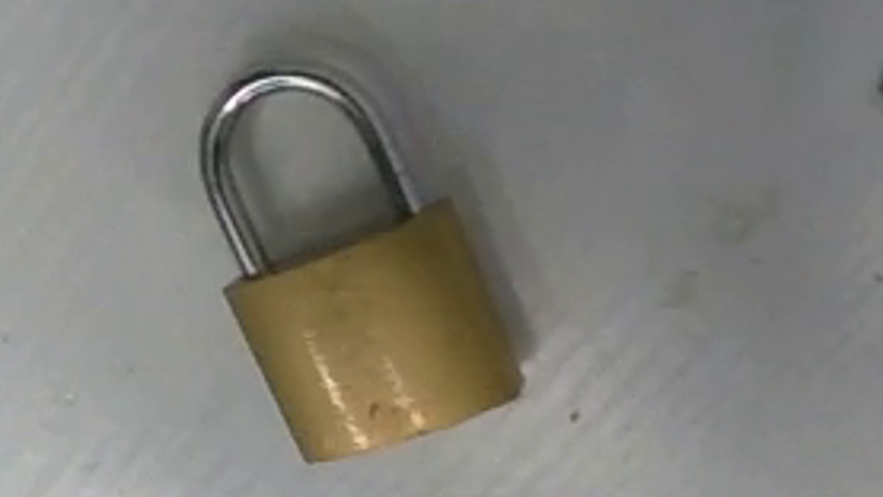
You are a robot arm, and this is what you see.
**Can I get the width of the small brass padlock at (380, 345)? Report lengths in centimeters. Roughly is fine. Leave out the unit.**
4

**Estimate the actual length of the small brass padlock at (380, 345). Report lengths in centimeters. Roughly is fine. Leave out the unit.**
6

